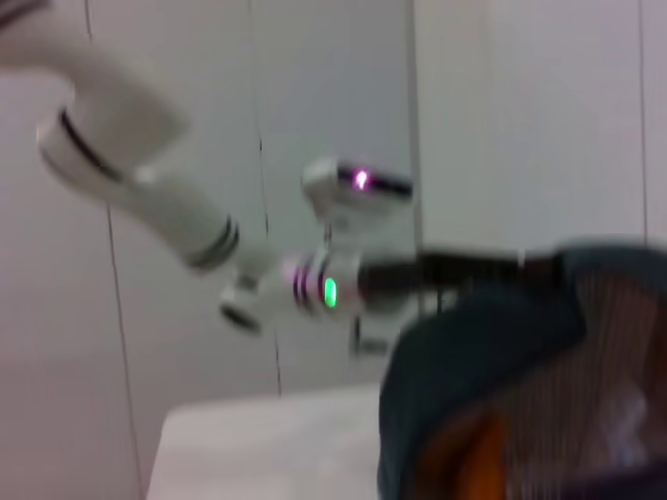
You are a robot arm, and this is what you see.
the surface at column 286, row 85 distance from lens	4.2 ft
farthest of the surface at column 125, row 50 and the surface at column 613, row 216	the surface at column 125, row 50
depth to the surface at column 43, row 339	4.6 ft
Euclidean distance the surface at column 165, row 298 to the surface at column 613, row 216	3.1 ft
the surface at column 260, row 366 distance from lens	4.6 ft
the surface at column 165, row 298 depth estimate	4.5 ft
the surface at column 13, row 399 distance to camera	4.8 ft
spatial distance the surface at column 13, row 399 to the surface at column 286, row 85	3.1 ft
